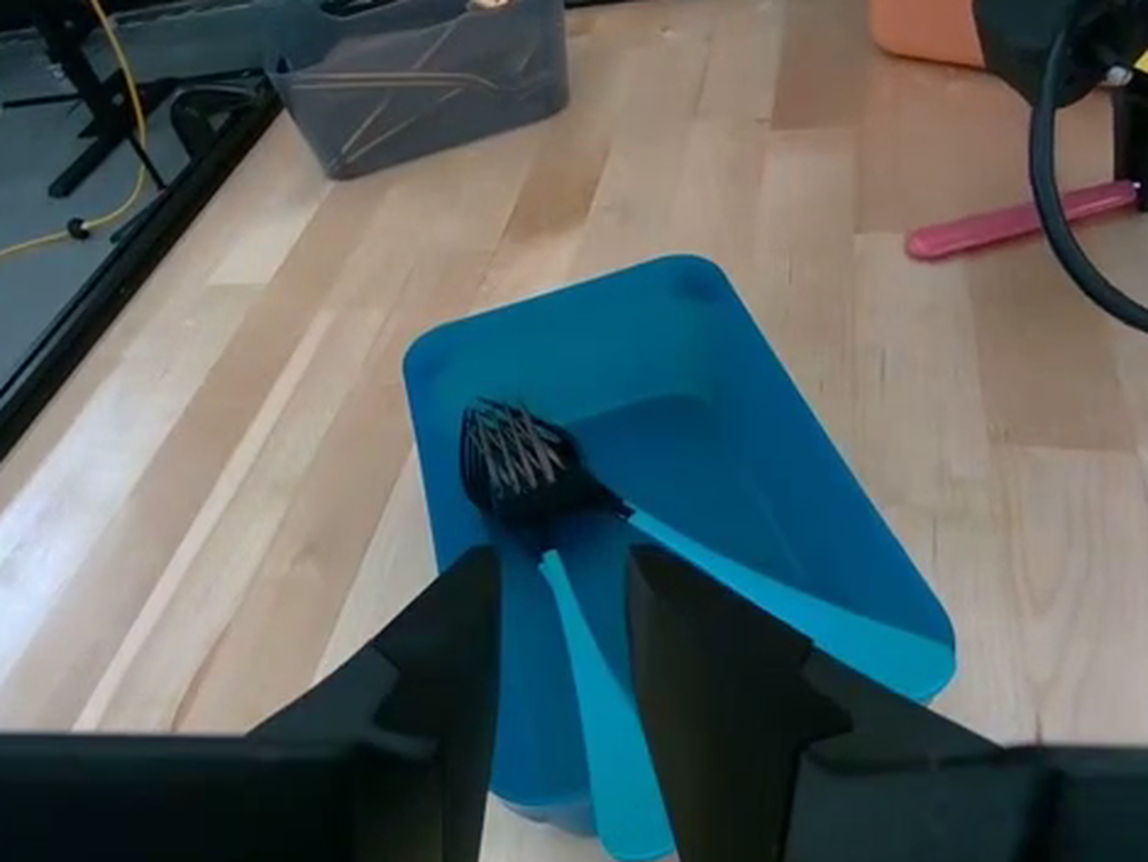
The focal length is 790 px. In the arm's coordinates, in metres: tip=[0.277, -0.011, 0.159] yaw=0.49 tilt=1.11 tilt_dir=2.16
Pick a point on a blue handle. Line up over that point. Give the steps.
Blue handle: pixel (621, 780)
Going straight down, the gripper lands at: (622, 821)
Gap right in the image ≈ 0.002 m
Gap up in the image ≈ 0.009 m
Image right, in the arm's axes = (cos(yaw), sin(yaw)) = (cos(0.49), sin(0.49)) = (0.882, 0.471)
Image up, in the arm's axes = (-sin(yaw), cos(yaw)) = (-0.471, 0.882)
Move = gap right · image right + gap up · image up = 0.002 · (0.882, 0.471) + 0.009 · (-0.471, 0.882) = (-0.002, 0.009) m
Target = tip + move = (0.277, -0.011) + (-0.002, 0.009) = (0.275, -0.002) m
Distance to move = √((-0.002)² + 0.009²) = 0.009 m
Lined up before moving (within 0.02 m)? 0.009 < 0.02, so yes
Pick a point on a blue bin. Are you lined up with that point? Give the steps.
Blue bin: pixel (633, 355)
Going straight down, the gripper lands at: (622, 821)
Gap right in the image ≈ 0.025 m
Gap up in the image ≈ 0.193 m
Image right, in the arm's axes = (cos(yaw), sin(yaw)) = (cos(0.49), sin(0.49)) = (0.882, 0.471)
Image up, in the arm's axes = (-sin(yaw), cos(yaw)) = (-0.471, 0.882)
Move = gap right · image right + gap up · image up = 0.025 · (0.882, 0.471) + 0.193 · (-0.471, 0.882) = (-0.069, 0.182) m
Target = tip + move = (0.277, -0.011) + (-0.069, 0.182) = (0.208, 0.171) m
Distance to move = √((-0.069)² + 0.182²) = 0.195 m
Lined up (within 0.02 m)? 0.195 ≥ 0.02, so no
